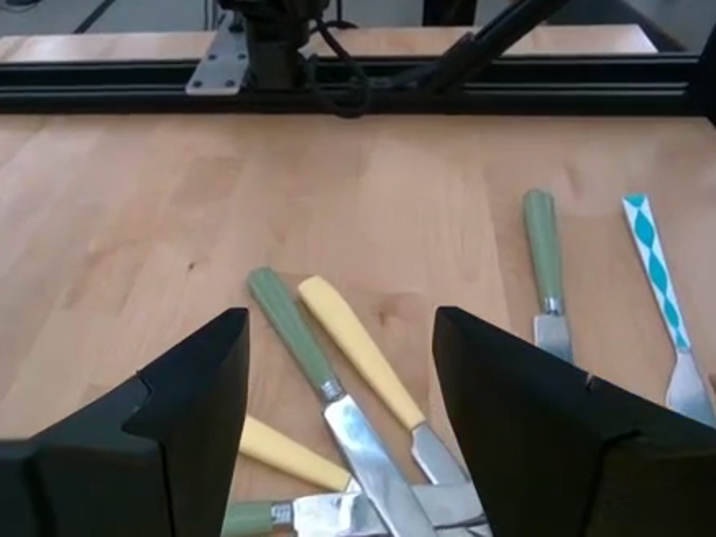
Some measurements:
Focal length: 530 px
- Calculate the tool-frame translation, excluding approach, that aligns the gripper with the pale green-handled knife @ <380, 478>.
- Right: 3 centimetres; down: 13 centimetres
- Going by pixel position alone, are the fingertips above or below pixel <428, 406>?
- Above
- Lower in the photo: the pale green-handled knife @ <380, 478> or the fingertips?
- The pale green-handled knife @ <380, 478>
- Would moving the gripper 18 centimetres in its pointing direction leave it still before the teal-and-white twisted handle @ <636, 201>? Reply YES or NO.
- YES
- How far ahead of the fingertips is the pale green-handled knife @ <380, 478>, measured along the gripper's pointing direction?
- 9 centimetres
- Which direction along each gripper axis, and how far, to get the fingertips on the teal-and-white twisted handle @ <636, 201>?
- Right: 23 centimetres; down: 4 centimetres; forward: 26 centimetres
